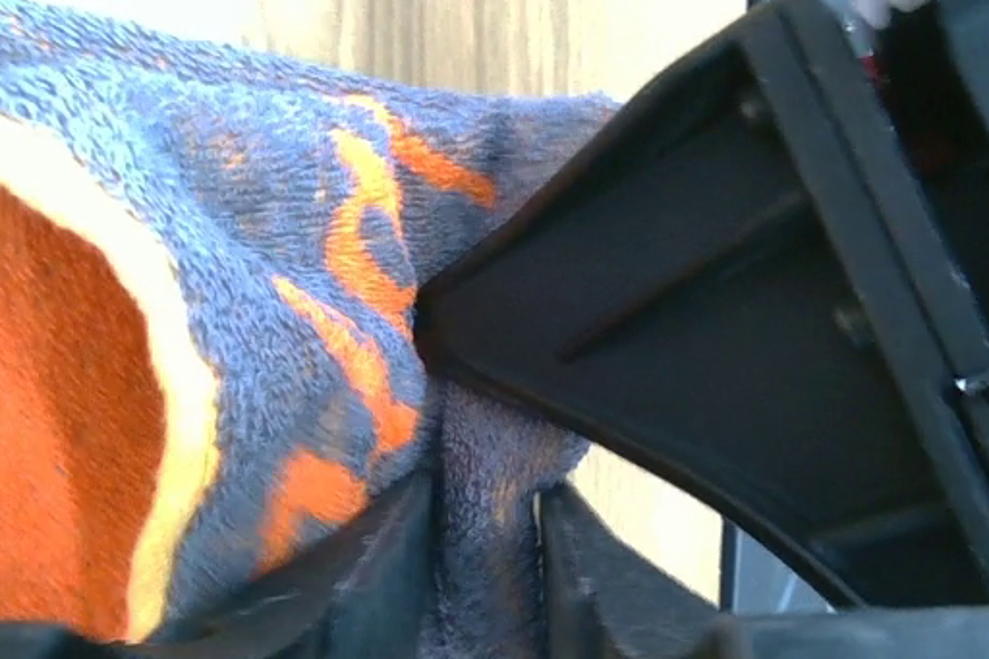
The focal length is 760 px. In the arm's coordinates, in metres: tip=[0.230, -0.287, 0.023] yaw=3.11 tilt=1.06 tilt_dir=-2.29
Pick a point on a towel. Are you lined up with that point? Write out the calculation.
Towel: pixel (163, 242)
Where the gripper would land if it went straight down: (480, 489)
Offset right in the image ≈ -0.067 m
Offset up in the image ≈ 0.044 m
Image right, in the arm's axes = (cos(yaw), sin(yaw)) = (cos(3.11), sin(3.11)) = (-1.000, 0.032)
Image up, in the arm's axes = (-sin(yaw), cos(yaw)) = (-0.032, -1.000)
Move = offset right * image right + offset up * image up = -0.067 * (-1.000, 0.032) + 0.044 * (-0.032, -1.000) = (0.066, -0.046) m
Target = tip + move = (0.230, -0.287) + (0.066, -0.046) = (0.296, -0.333) m
Length of the move = sqrt(0.066^2 + (-0.046)^2) = 0.080 m
Lined up (within 0.02 m)? 0.080 >= 0.02, so no
